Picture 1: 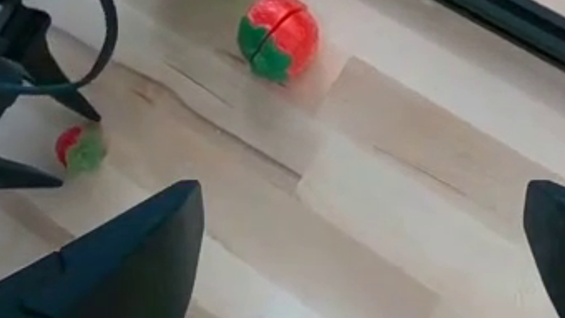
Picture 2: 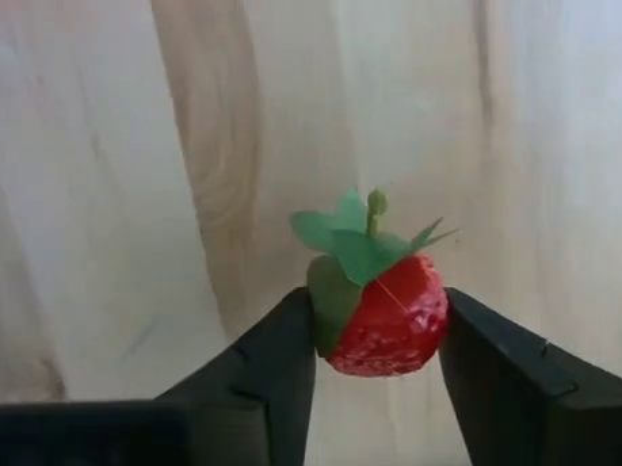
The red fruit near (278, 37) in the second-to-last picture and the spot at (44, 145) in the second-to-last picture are 0.164 metres apart.
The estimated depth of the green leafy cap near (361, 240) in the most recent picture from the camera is 0.097 metres.
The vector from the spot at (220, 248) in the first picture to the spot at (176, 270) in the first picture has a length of 0.222 metres.
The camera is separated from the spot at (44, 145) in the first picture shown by 0.340 metres.
